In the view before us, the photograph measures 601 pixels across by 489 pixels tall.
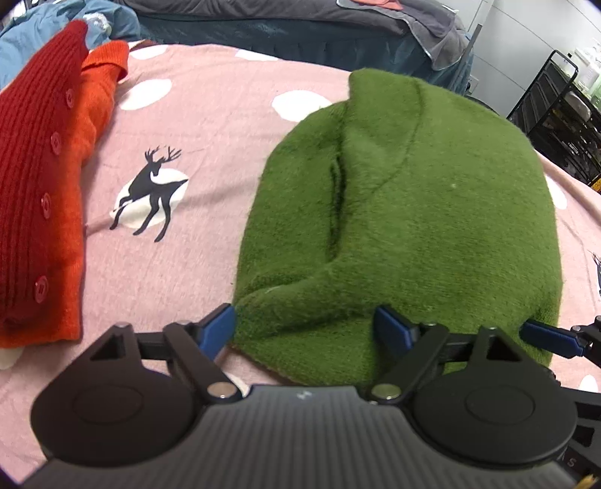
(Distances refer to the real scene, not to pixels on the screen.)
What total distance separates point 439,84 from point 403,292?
2.513 feet

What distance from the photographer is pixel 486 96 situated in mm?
999

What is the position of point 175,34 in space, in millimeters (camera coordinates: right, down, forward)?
(-485, -821, 779)

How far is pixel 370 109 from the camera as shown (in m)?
0.194

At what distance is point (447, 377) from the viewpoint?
6.1 centimetres

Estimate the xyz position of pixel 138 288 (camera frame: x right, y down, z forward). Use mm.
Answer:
(-122, 33, 185)

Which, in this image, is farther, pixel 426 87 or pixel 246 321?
pixel 426 87

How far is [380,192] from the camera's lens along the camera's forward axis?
6.20 inches

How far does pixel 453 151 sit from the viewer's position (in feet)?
0.583

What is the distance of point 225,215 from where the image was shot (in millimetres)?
223

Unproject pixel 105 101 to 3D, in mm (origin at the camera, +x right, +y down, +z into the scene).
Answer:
(-205, -151, 212)

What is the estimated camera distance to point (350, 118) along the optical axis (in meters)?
0.192

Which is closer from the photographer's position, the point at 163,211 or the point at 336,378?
the point at 336,378

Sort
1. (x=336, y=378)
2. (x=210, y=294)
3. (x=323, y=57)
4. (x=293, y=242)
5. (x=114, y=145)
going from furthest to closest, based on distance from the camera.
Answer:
(x=323, y=57)
(x=114, y=145)
(x=210, y=294)
(x=293, y=242)
(x=336, y=378)

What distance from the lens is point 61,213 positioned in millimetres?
155

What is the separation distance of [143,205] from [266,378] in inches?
6.82

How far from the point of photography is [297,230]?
168 mm

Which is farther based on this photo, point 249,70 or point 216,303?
point 249,70

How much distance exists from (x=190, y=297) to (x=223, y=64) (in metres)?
0.331

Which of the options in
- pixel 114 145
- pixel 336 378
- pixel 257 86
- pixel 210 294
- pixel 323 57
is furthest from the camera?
pixel 323 57

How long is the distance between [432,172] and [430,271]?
69 millimetres

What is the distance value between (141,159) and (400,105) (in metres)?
0.245

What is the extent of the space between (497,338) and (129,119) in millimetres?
372
